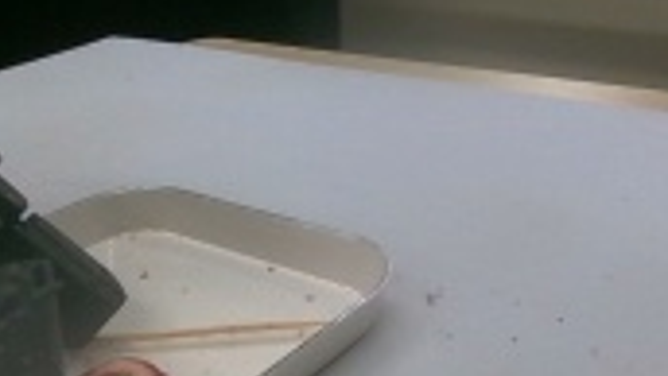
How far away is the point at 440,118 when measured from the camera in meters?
0.47

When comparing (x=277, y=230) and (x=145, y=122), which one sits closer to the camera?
(x=277, y=230)

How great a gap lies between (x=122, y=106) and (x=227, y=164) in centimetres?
14.2

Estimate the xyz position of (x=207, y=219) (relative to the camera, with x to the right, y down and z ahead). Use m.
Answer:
(-0.050, 0.013, 0.341)

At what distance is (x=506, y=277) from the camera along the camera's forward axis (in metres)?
0.30

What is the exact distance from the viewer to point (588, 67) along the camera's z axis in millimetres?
1660

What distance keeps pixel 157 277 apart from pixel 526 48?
59.82 inches

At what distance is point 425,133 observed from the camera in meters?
0.45

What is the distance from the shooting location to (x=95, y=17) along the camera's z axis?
1236mm

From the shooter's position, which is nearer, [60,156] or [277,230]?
[277,230]

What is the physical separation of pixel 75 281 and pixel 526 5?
5.100 feet

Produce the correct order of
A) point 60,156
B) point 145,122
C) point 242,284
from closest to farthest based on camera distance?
point 242,284 → point 60,156 → point 145,122

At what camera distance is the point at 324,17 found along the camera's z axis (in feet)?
4.82

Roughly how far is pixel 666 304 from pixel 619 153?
0.460 ft

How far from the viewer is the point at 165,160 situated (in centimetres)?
44.6

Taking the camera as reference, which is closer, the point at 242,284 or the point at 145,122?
the point at 242,284

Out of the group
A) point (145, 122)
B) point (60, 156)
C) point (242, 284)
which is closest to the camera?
point (242, 284)

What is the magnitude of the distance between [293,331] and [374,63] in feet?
1.39

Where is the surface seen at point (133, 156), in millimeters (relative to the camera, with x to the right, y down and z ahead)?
(-105, -16, 454)

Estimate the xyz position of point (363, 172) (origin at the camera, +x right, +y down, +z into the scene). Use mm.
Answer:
(15, -7, 407)

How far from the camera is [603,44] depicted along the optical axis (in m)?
1.62

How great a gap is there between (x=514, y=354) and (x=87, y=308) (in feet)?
0.43

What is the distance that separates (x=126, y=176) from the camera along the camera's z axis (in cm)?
42.7
